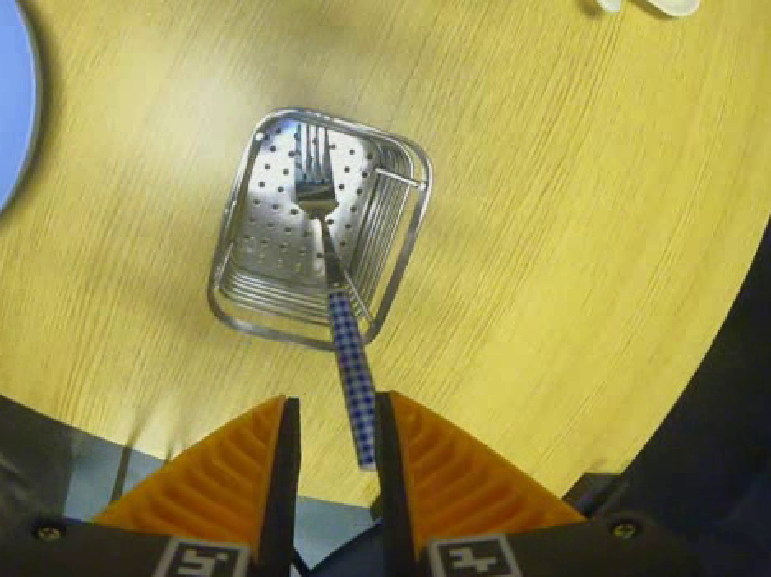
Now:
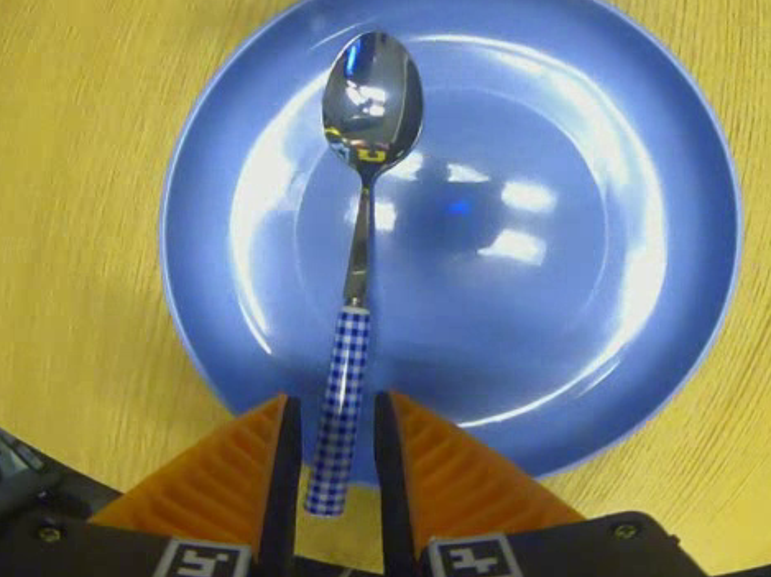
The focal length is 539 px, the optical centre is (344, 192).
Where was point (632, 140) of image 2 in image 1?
[2, 53]
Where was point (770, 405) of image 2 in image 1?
[110, 261]
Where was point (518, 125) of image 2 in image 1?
out of view
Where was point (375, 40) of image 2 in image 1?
out of view
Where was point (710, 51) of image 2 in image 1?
out of view
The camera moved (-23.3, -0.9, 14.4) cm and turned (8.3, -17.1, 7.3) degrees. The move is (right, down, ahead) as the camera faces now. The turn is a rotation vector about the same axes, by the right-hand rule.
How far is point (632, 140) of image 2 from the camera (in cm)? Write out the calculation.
Same point in image 1: (2, 53)
Lens distortion: too large to triangulate
Estimated depth ≈ 18.2 cm
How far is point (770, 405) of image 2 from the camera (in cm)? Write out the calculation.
Same point in image 1: (110, 261)
Lens distortion: too large to triangulate
Estimated depth ≈ 17.0 cm
